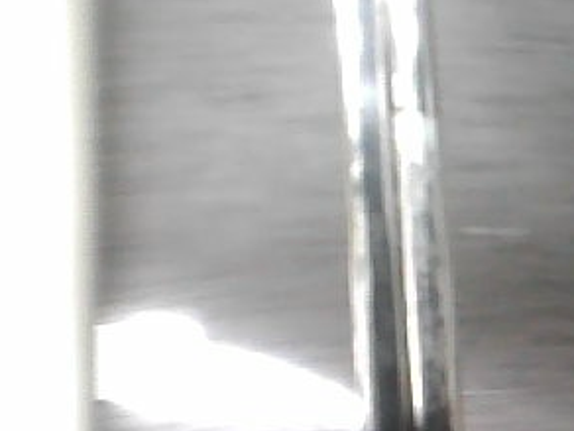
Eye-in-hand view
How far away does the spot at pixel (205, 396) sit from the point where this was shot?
About 7.9 inches.
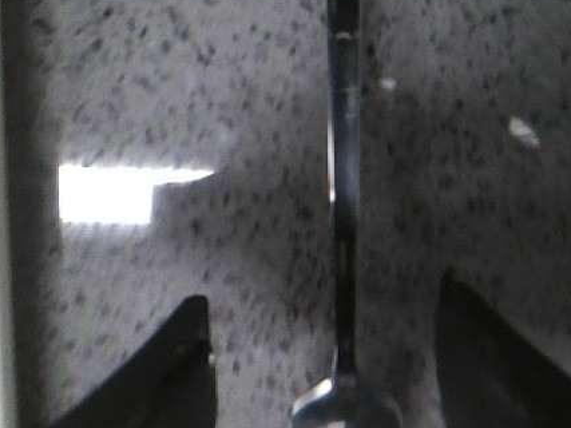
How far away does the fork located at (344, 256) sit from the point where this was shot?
About 5.7 inches.
